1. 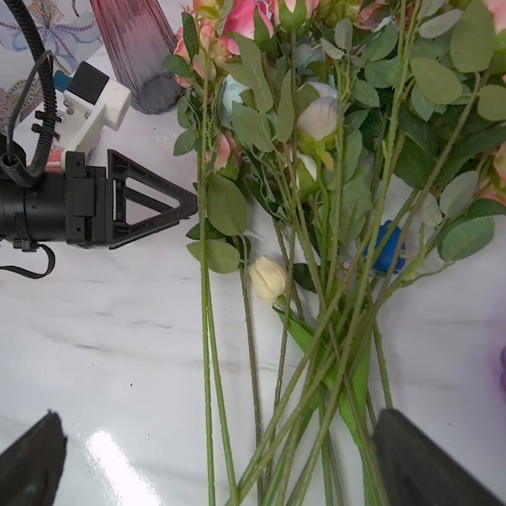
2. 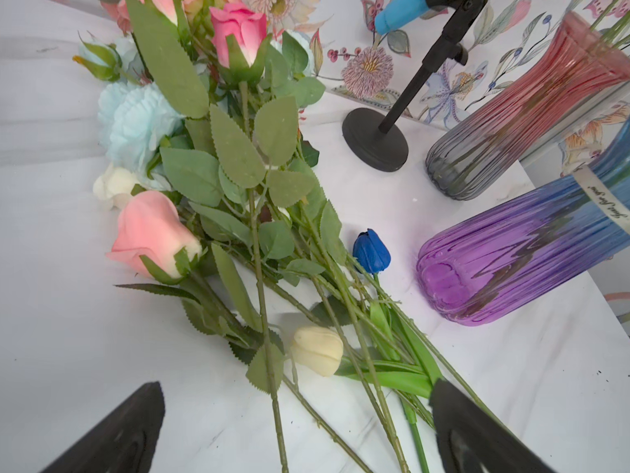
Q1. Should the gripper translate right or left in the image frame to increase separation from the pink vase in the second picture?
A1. left

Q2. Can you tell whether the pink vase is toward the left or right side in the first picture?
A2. left

